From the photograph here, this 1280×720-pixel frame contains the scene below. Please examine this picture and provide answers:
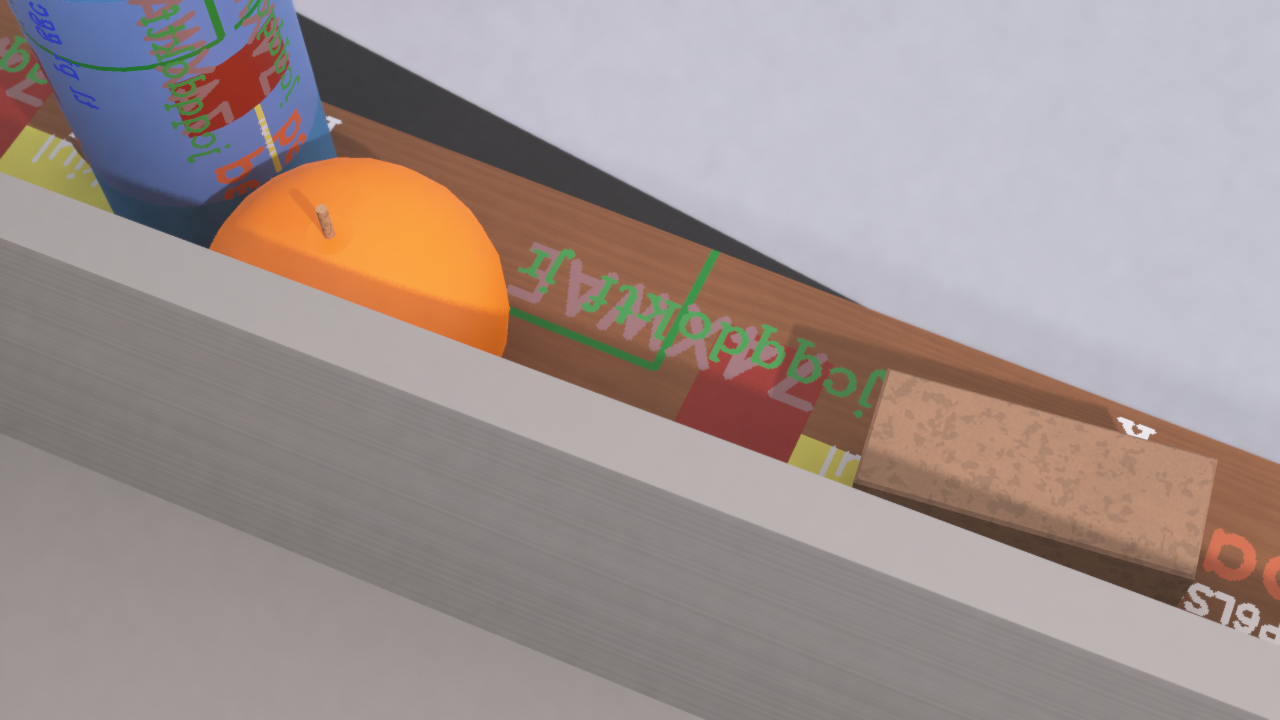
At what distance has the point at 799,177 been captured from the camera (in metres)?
1.536

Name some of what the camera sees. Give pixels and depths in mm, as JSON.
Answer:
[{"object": "box", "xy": [1041, 483], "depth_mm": 389}]

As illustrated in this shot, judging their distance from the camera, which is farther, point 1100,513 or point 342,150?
point 342,150

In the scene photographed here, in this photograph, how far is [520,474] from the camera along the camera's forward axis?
32.5 centimetres

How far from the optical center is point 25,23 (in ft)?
1.258

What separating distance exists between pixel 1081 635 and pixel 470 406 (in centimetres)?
11.1

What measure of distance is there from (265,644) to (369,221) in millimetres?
103

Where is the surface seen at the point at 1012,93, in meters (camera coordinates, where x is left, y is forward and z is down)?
(-0.331, 1.576, -0.237)

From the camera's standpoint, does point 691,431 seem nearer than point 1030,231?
Yes

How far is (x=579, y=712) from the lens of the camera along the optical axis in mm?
406

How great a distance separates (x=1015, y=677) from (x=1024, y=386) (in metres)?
0.149

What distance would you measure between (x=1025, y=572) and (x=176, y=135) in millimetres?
221

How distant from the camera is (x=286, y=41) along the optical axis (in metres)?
0.413

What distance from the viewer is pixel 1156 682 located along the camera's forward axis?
28.8 cm

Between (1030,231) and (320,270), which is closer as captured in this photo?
(320,270)

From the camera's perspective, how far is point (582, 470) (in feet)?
1.021

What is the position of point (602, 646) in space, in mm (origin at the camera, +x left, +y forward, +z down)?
(8, 390, 63)

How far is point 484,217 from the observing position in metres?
0.476
